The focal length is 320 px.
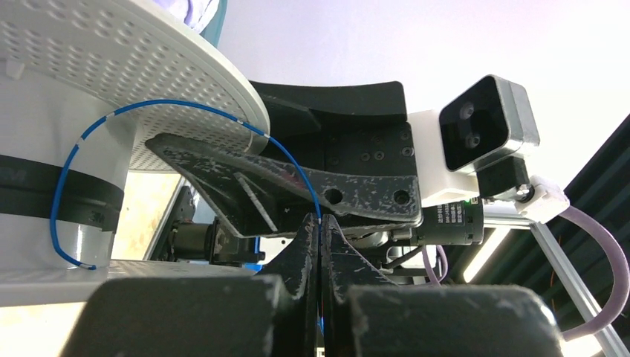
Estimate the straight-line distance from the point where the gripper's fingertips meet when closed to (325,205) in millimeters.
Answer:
7

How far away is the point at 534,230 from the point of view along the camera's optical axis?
3.030 ft

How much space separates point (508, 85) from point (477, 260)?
357.7cm

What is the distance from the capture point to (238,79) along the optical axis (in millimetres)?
117

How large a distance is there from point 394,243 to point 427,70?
1.629ft

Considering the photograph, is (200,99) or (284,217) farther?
(284,217)

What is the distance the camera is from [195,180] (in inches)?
5.83

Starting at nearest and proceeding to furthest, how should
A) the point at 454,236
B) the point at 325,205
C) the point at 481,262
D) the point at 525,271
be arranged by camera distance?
1. the point at 325,205
2. the point at 454,236
3. the point at 525,271
4. the point at 481,262

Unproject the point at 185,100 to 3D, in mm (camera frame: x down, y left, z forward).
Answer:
(-30, 52, 124)

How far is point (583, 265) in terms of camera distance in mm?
2256

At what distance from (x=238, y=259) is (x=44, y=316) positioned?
240 mm

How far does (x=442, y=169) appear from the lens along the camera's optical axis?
0.18m

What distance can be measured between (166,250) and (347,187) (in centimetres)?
43.8

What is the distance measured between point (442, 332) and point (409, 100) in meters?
0.73

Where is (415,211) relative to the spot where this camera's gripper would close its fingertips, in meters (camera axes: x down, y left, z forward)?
(-0.004, -0.045, 0.003)

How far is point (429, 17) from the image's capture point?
1.945 ft

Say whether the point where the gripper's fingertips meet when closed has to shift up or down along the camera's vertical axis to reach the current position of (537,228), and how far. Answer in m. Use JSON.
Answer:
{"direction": "down", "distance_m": 0.125}

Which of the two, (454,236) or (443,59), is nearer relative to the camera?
(454,236)

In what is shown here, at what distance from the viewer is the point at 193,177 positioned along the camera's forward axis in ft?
0.48

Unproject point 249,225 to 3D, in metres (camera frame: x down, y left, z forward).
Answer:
(0.027, 0.039, 0.181)

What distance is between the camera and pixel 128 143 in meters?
0.14

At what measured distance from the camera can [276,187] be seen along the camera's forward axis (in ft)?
0.52

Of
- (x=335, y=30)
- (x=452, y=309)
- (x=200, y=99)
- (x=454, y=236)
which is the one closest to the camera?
(x=452, y=309)

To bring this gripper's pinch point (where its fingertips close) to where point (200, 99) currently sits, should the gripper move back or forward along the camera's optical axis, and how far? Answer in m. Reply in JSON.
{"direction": "back", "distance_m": 0.025}

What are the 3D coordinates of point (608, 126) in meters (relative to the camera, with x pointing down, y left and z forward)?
(-0.125, -0.686, 0.756)

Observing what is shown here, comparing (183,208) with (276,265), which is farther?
(183,208)

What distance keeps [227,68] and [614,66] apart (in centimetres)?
86.3
